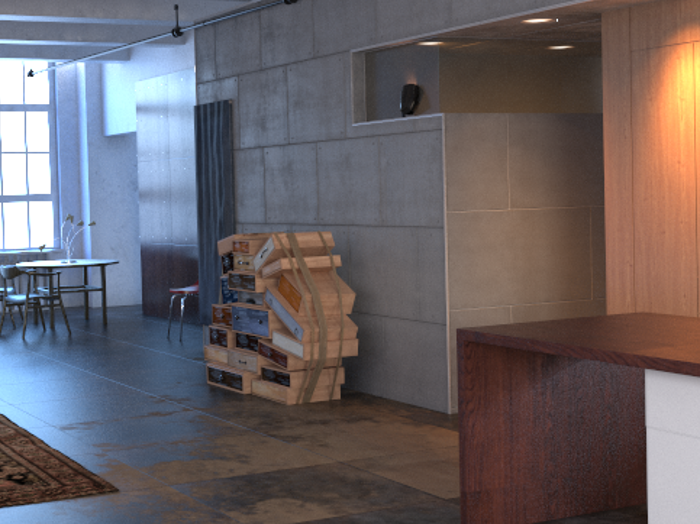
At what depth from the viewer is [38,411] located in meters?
9.64

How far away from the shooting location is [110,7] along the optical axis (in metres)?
13.1

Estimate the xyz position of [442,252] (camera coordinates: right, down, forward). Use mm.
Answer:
(656, -68, 9203)

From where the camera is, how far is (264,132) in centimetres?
1157

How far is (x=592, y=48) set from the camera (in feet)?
32.8

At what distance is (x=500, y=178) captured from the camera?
938 centimetres

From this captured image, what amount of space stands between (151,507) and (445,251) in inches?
131

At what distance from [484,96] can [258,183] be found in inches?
114

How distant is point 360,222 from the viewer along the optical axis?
10.2 m

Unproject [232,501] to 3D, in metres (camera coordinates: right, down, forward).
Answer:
(-0.62, 1.26, 6.75)

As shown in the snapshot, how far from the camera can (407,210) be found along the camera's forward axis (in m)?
9.57

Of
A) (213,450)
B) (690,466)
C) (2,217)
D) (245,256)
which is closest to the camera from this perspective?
(690,466)

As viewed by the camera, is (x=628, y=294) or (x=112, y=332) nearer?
(x=628, y=294)

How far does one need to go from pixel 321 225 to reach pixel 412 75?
172cm

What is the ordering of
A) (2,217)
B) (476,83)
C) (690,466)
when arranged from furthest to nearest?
1. (2,217)
2. (476,83)
3. (690,466)

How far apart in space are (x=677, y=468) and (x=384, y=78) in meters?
5.50

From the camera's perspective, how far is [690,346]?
17.0 ft

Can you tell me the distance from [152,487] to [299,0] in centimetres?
517

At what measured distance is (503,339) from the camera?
5723 millimetres

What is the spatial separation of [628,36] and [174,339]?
24.5 feet

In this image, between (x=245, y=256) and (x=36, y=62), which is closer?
(x=245, y=256)

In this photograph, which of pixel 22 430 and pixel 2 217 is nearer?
pixel 22 430

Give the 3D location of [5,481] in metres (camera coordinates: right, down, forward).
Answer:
(-1.96, 1.25, 7.22)
